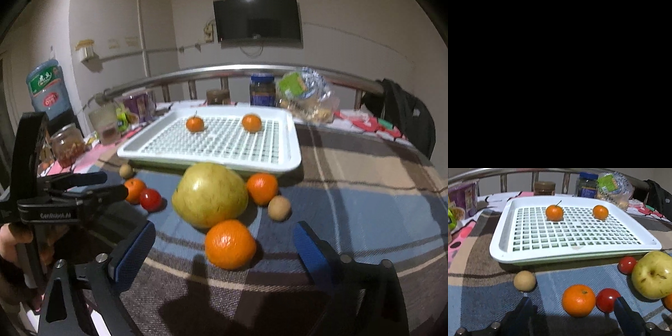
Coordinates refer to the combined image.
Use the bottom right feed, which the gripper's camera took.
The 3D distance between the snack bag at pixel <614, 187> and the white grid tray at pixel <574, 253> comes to 15.3 inches.
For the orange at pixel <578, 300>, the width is 1.5 inches.
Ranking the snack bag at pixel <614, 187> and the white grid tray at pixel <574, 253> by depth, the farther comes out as the snack bag.
